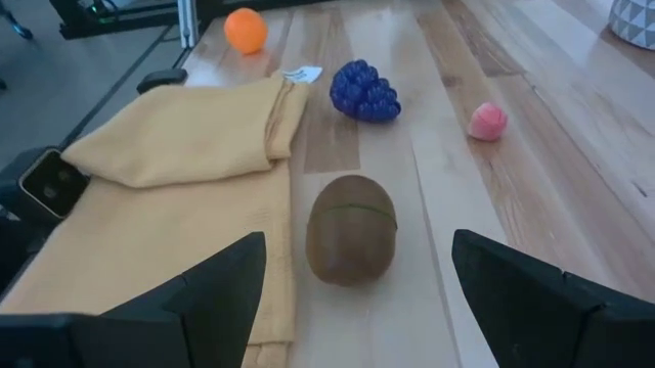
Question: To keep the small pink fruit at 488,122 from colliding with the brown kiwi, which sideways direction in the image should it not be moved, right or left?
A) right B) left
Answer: B

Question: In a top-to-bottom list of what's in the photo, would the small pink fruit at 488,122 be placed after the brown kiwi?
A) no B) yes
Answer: A

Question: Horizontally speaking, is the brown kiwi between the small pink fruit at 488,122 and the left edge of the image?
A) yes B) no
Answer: A

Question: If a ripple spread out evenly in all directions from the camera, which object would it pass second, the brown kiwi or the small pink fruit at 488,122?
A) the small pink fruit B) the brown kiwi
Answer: A

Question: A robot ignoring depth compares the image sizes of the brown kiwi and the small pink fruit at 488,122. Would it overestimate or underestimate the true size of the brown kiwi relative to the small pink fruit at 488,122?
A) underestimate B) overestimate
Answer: B

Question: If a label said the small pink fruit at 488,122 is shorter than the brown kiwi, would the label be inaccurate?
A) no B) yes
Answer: A

